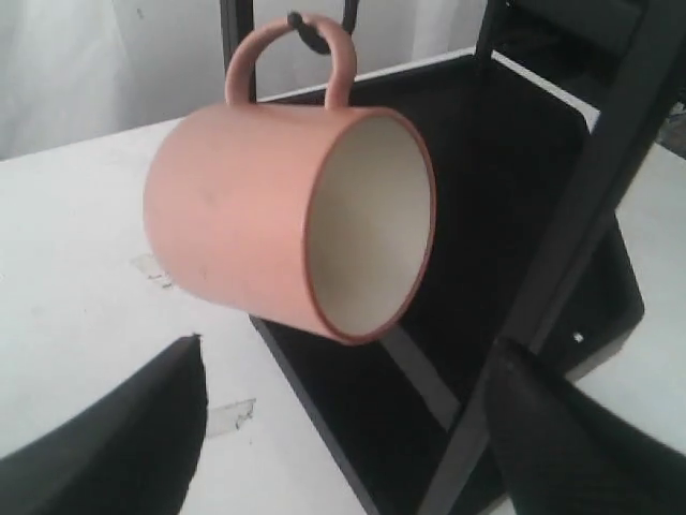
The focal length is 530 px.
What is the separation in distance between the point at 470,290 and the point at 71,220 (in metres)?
0.418

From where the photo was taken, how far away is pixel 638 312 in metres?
0.249

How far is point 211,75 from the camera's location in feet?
2.365

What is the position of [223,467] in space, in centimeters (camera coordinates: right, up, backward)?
(-7.8, -15.4, -35.1)

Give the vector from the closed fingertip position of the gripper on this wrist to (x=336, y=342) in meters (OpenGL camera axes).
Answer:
(-0.006, -0.055, -0.303)

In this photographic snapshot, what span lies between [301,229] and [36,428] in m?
0.306

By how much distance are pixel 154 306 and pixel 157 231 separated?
0.866ft

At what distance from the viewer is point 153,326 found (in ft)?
1.404

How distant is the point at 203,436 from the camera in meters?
0.116

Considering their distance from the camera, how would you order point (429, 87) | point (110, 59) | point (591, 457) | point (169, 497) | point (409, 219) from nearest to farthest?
point (591, 457) < point (169, 497) < point (409, 219) < point (429, 87) < point (110, 59)

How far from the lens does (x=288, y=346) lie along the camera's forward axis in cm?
40.8

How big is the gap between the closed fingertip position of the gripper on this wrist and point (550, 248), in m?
0.067

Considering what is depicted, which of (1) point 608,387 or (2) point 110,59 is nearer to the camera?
(1) point 608,387

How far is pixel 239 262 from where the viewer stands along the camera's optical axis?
0.176 m

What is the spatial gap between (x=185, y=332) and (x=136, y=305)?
0.170ft

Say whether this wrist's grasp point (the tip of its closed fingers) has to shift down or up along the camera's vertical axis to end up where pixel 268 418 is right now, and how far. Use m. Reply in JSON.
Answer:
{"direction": "down", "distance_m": 0.100}

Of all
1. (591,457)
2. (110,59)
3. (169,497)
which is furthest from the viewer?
(110,59)

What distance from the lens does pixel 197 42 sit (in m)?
0.685

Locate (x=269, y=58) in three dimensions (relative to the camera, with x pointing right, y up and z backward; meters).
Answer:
(-0.102, 0.249, -0.753)

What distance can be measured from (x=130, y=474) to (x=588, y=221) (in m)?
0.114

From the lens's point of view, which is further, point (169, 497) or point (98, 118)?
point (98, 118)

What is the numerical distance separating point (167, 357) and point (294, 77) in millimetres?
729

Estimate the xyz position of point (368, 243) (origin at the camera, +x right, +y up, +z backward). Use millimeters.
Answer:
(11, -4, -210)

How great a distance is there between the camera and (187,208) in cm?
18.9

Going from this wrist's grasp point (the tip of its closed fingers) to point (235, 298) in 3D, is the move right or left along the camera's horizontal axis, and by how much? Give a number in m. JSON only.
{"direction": "left", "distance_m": 0.040}

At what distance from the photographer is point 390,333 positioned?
0.757ft
